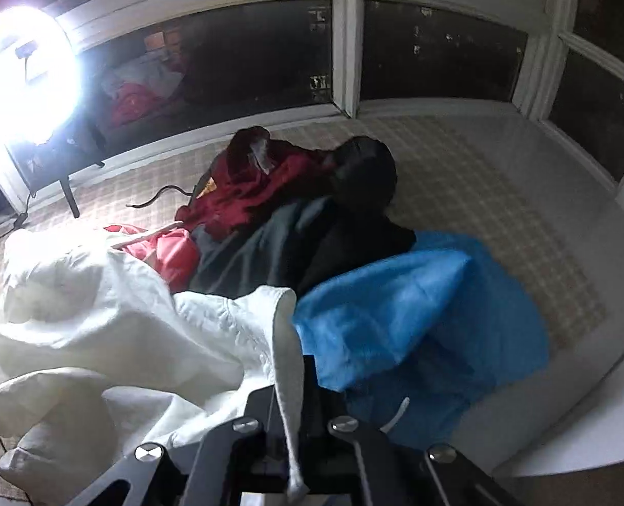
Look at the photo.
[request] i need the depth for pixel [474, 447]
[reply] 269 millimeters.
[request] what is distance of pixel [421, 130] to the camera
[reply] 719 millimeters.
[request] Is pixel [432, 192] more remote from the camera than pixel [199, 492]?
[reply] Yes.
[request] How far apart, point to point, are pixel [449, 459] and pixel [163, 454]?
[reply] 71 millimeters.
[request] Give me the depth of pixel [449, 459].
[reply] 60 millimeters.
[request] the camera and pixel [378, 469] more than 30 millimeters apart?
[reply] Yes.
[request] What depth would a depth sensor at the camera report for pixel [163, 454]?
[reply] 59 millimeters.
[request] Please give distance of pixel [378, 469] from pixel [432, 192].
[reply] 564 millimeters.
